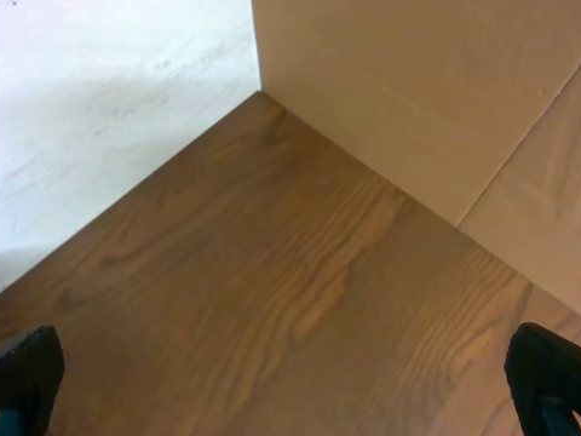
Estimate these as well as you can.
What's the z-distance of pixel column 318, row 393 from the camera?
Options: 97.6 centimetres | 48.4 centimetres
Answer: 48.4 centimetres
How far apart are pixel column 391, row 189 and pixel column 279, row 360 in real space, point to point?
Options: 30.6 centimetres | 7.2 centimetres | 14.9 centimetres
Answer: 30.6 centimetres
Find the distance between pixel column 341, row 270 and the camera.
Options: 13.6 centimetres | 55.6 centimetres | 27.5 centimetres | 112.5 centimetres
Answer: 55.6 centimetres
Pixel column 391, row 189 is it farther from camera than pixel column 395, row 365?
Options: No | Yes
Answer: Yes
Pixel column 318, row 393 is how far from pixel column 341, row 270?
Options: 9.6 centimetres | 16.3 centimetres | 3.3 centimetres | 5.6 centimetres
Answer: 16.3 centimetres
